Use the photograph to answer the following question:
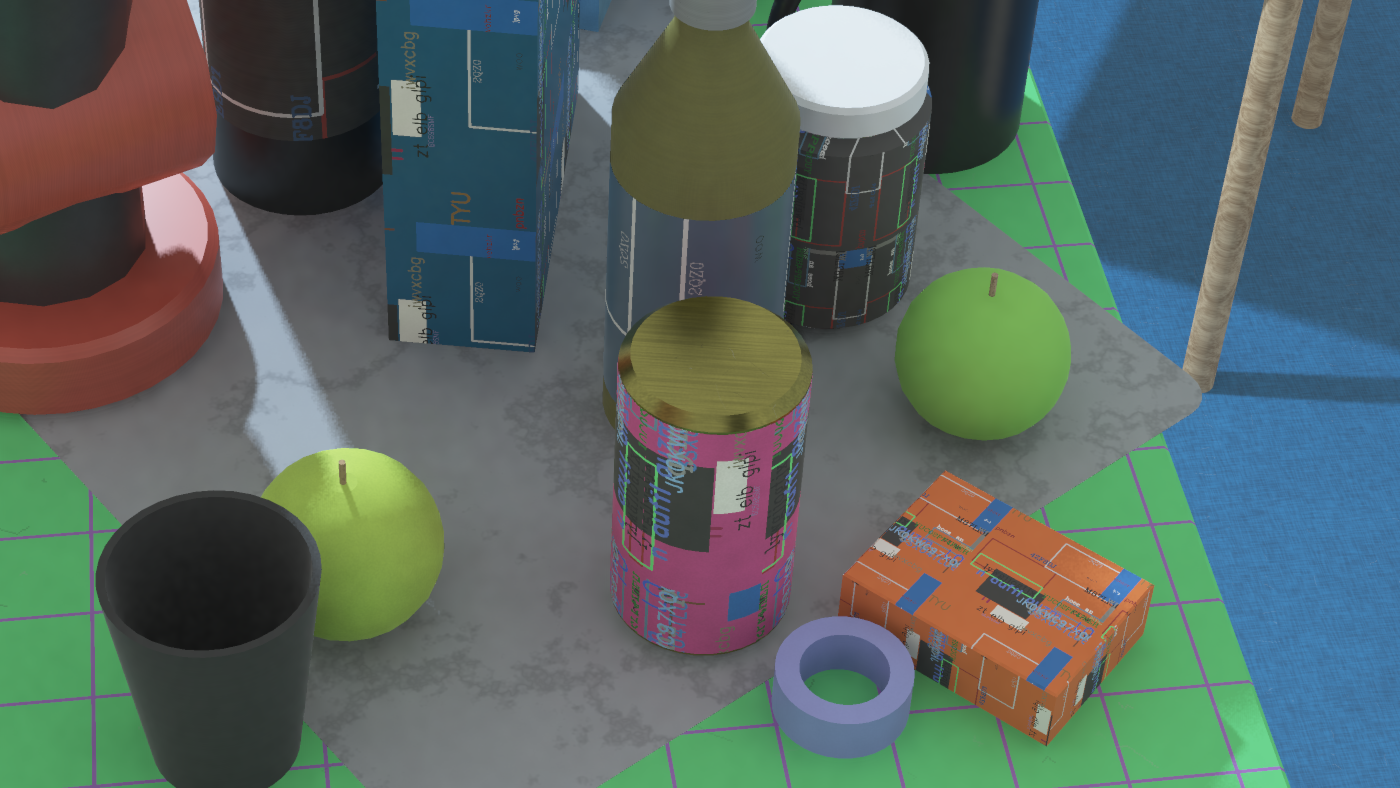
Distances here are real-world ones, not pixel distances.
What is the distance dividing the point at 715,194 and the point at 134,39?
219mm

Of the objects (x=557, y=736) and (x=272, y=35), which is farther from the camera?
(x=272, y=35)

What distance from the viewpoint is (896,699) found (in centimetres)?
104.5

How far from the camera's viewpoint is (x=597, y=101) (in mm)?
1298

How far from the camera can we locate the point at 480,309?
1.171 m

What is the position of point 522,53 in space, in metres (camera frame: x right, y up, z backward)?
(-0.064, 0.122, -1.080)

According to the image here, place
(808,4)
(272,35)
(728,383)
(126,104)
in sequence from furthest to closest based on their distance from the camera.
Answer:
(808,4) > (272,35) > (126,104) > (728,383)

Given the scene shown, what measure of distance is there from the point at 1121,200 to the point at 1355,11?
0.386 meters

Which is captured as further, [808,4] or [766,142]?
[808,4]

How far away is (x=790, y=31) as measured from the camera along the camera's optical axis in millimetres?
1153

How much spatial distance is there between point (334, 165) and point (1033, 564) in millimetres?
341

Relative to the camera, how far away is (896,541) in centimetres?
108.5

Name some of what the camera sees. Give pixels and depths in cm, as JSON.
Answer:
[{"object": "box", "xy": [998, 605], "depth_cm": 106.5}, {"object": "jar", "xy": [852, 160], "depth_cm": 113.4}]

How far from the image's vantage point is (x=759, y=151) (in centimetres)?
105.0

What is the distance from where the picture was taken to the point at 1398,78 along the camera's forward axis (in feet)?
9.279

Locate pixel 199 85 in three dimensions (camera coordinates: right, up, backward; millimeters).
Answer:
(-183, 113, -1097)

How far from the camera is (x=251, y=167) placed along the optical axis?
48.21 inches

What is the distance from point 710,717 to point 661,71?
22.7cm
